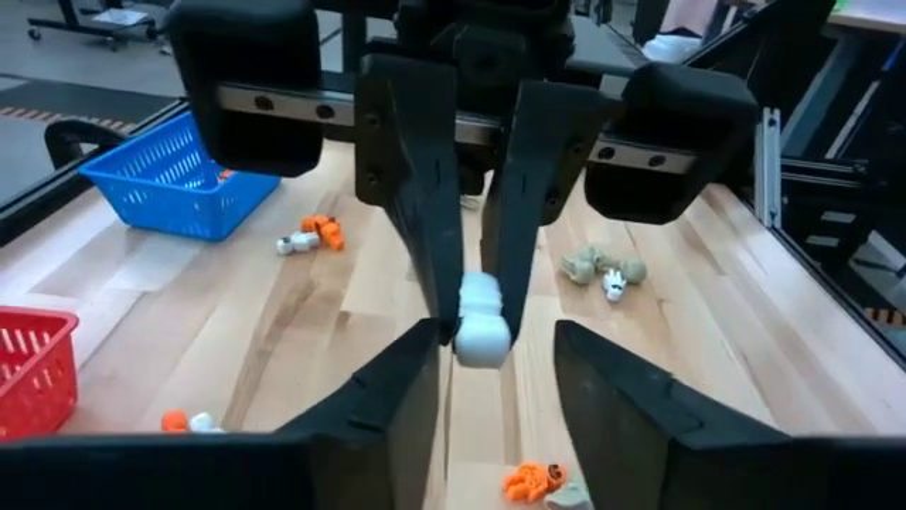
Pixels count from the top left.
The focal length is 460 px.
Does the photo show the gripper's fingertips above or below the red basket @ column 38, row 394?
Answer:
above
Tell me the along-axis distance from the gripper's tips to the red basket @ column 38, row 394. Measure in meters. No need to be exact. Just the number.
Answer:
0.09
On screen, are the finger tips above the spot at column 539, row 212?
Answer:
no
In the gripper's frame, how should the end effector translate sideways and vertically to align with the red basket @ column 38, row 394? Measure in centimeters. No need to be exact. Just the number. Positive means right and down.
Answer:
(-22, 8)
